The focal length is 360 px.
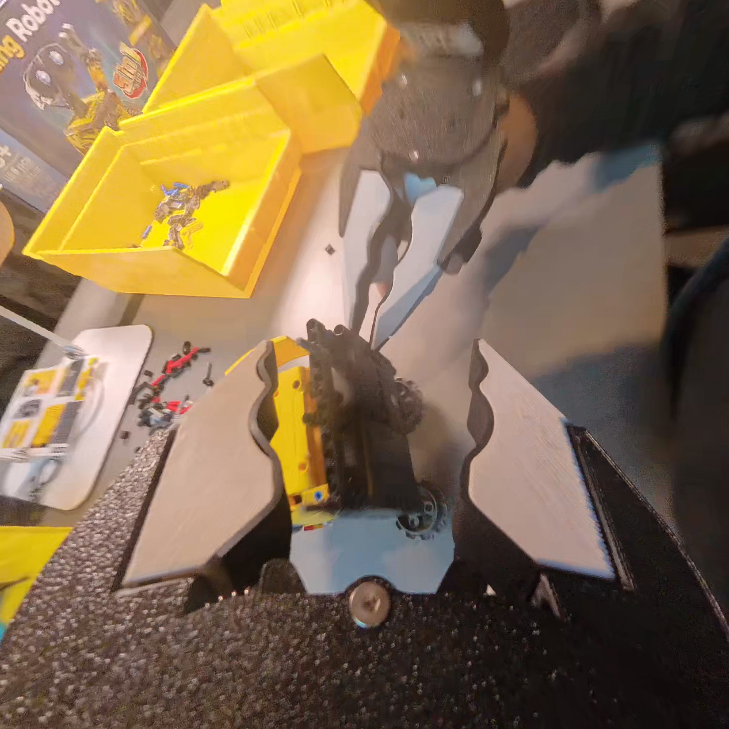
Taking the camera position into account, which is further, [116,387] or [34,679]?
[116,387]

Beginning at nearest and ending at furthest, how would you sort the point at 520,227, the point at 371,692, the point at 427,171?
the point at 371,692 < the point at 427,171 < the point at 520,227

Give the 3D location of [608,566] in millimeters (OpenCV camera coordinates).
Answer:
(42, 35, 58)

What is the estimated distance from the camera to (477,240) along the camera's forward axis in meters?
0.252

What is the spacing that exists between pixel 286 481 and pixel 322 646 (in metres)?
0.144

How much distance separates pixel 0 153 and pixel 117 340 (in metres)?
0.268

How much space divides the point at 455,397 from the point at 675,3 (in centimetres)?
28.6

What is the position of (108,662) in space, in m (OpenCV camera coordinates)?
(-0.035, 0.041, 0.049)

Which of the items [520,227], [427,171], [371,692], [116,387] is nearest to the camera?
[371,692]

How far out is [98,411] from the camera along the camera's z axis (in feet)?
1.442

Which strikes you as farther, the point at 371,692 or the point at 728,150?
the point at 728,150

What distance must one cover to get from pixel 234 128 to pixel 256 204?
0.421 feet

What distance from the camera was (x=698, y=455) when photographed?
0.179m

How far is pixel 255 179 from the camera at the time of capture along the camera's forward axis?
506 millimetres

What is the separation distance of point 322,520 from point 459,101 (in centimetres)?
23.1

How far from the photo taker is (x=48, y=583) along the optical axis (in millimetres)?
59

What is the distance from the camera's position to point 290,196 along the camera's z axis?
0.454 meters

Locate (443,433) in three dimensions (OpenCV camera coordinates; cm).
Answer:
(6.1, 5.3, 26.8)

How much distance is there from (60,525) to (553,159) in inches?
23.01

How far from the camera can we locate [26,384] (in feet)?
1.768

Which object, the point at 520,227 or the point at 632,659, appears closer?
the point at 632,659

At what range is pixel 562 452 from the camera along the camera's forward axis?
8.1 centimetres

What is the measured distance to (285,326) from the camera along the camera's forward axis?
14.97 inches
